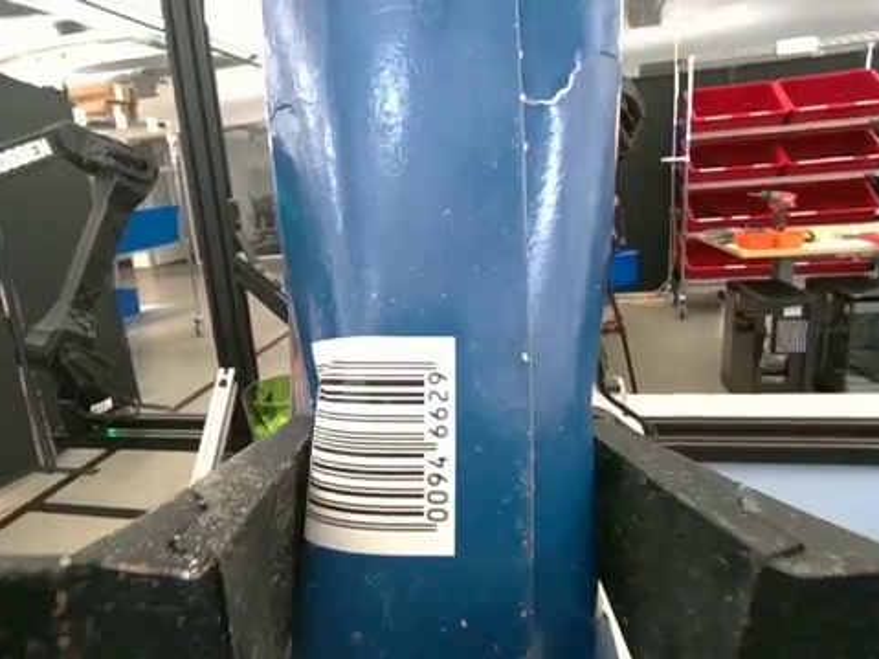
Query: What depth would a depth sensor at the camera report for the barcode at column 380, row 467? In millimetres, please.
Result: 82
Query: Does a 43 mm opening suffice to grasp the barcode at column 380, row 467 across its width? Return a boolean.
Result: True
